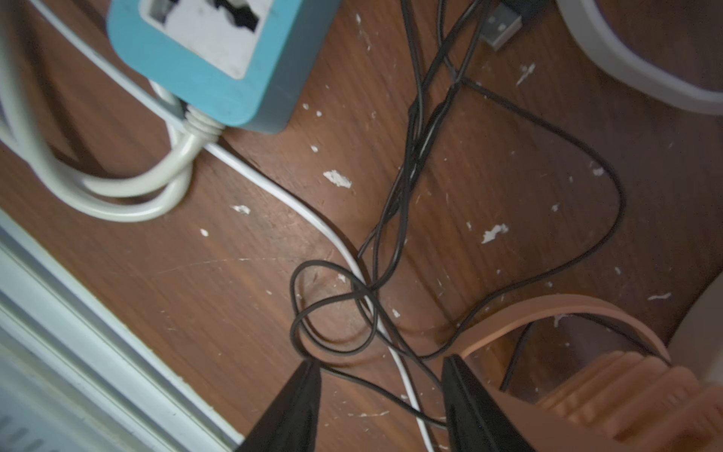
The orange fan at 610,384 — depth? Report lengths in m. Around 0.101 metres.
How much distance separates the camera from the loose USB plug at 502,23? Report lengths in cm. Estimated at 10.1 centimetres.
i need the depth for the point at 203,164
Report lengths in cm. Looks like 12.0 centimetres.
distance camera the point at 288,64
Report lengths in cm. Its depth is about 8.9 centimetres.
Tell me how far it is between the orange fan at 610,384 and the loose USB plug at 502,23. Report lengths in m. That's roughly 0.142 metres.
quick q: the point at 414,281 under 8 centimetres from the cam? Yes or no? no
